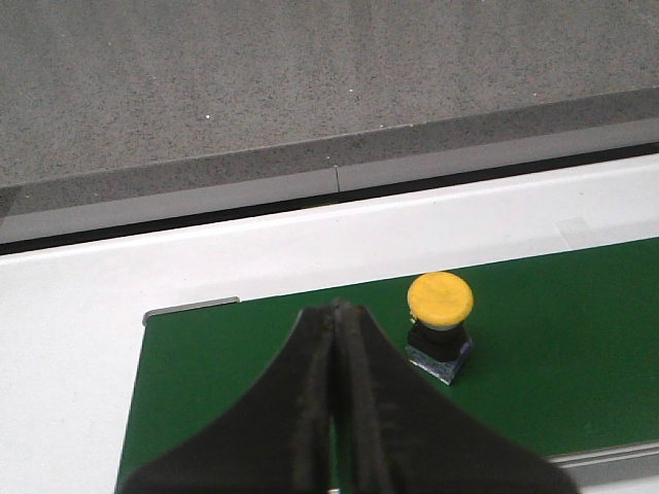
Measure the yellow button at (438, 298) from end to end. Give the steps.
Real size ≈ 3.6 cm
Edge pixels: (408, 298), (473, 298)
Apparent size = 473 - 408 = 65 px
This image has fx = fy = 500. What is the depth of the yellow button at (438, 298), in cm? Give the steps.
Distance from the camera = focal length · real size / apparent size = 500 · 3.6 / 65 = 27.7 cm
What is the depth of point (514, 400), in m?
0.327
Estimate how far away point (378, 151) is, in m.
0.520
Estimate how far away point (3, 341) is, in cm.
49.6
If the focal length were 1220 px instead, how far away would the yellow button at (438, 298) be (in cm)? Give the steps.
Distance from the camera = focal length · real size / apparent size = 1220 · 3.6 / 65 = 67.6 cm
